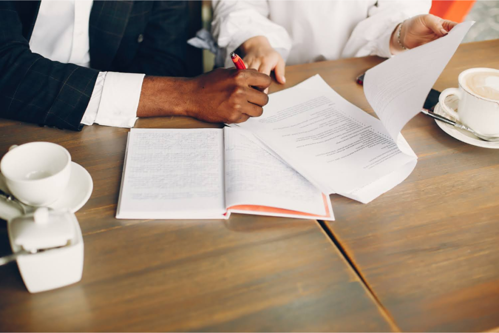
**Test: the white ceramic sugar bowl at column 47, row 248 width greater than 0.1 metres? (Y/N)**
N

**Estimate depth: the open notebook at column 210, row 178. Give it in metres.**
0.767 metres

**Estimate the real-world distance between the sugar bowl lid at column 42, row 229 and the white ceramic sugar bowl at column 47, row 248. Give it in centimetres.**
2.4 centimetres

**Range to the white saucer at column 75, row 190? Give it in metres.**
0.729 metres

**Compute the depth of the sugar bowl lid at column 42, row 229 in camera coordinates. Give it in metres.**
0.606 metres

